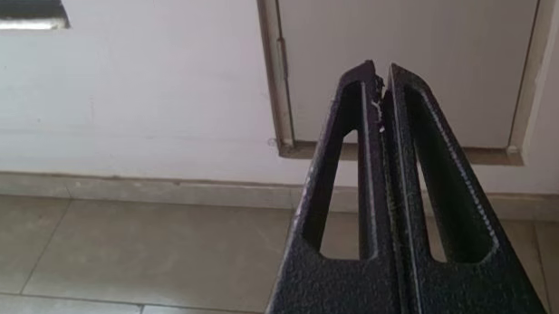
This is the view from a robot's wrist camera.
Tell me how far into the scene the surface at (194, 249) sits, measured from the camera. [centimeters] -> 148.2
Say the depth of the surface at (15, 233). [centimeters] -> 158.2
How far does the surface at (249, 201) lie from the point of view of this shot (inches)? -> 60.4
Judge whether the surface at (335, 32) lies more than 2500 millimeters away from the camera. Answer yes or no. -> No.
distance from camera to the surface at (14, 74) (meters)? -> 1.368
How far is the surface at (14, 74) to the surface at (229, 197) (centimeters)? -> 57.8
